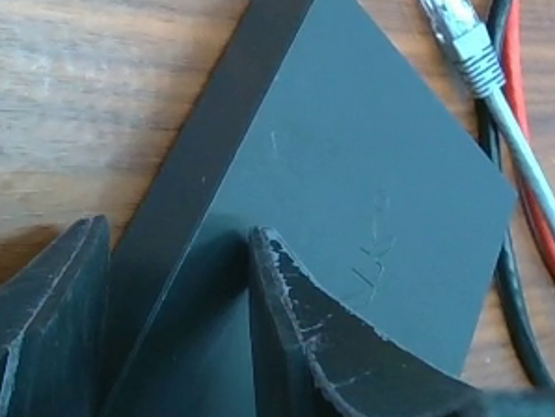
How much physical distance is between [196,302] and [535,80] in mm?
191

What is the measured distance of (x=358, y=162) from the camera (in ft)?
0.573

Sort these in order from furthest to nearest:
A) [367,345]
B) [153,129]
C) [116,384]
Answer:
[153,129] → [116,384] → [367,345]

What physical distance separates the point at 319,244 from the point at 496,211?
0.239ft

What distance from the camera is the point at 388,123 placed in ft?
0.597

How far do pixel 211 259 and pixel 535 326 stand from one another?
0.177 metres

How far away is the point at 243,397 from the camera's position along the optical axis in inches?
6.11

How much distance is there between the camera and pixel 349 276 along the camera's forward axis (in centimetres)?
17.5

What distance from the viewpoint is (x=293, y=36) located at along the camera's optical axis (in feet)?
0.525

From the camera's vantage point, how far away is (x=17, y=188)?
0.474 feet

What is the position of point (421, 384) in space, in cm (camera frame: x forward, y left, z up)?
(7.7, -1.4, -1.7)

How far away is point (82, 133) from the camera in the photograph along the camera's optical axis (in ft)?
0.505

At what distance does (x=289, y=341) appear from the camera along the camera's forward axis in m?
0.092

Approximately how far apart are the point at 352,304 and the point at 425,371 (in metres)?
0.094

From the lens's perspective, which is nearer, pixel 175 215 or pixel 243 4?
pixel 175 215

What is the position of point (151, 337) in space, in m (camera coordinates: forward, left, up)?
(0.139, 0.024, -0.024)

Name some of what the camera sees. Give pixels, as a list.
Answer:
- grey cable (487,71)

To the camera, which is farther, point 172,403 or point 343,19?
point 343,19
